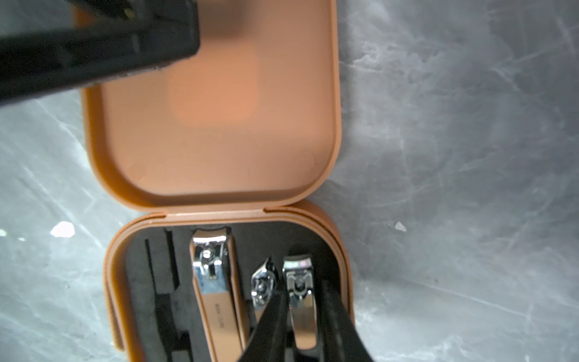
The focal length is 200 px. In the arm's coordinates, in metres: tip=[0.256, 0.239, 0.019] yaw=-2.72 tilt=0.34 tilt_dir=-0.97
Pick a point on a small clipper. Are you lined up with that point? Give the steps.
Small clipper: at (301, 312)
Going straight down, the gripper lands at: (295, 293)
Offset right in the picture ≈ 0.003 m
Offset up in the picture ≈ -0.003 m
Picture right, in the arm's axes = (cos(yaw), sin(yaw)) = (cos(-2.72), sin(-2.72)) = (-0.912, -0.409)
Picture up, in the arm's axes = (-sin(yaw), cos(yaw)) = (0.409, -0.912)
Move = offset right × picture right + offset up × picture up = 0.003 × (-0.912, -0.409) + (-0.003) × (0.409, -0.912) = (-0.004, 0.002) m
New position = tip + move = (0.256, 0.239) + (-0.004, 0.002) = (0.252, 0.241) m
Distance to move = √((-0.004)² + 0.002²) = 0.004 m
Lined up (within 0.02 m)? 0.004 < 0.02, so yes
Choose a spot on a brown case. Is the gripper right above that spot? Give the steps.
Brown case: at (219, 150)
Going straight down, the gripper lands at: (295, 293)
Offset right in the picture ≈ -0.035 m
Offset up in the picture ≈ 0.061 m
Picture right, in the arm's axes = (cos(yaw), sin(yaw)) = (cos(-2.72), sin(-2.72)) = (-0.912, -0.409)
Picture up, in the arm's axes = (-sin(yaw), cos(yaw)) = (0.409, -0.912)
Move = offset right × picture right + offset up × picture up = -0.035 × (-0.912, -0.409) + 0.061 × (0.409, -0.912) = (0.057, -0.041) m
New position = tip + move = (0.256, 0.239) + (0.057, -0.041) = (0.313, 0.198) m
Distance to move = √(0.057² + (-0.041)²) = 0.070 m
Lined up (within 0.02 m)? 0.070 ≥ 0.02, so no
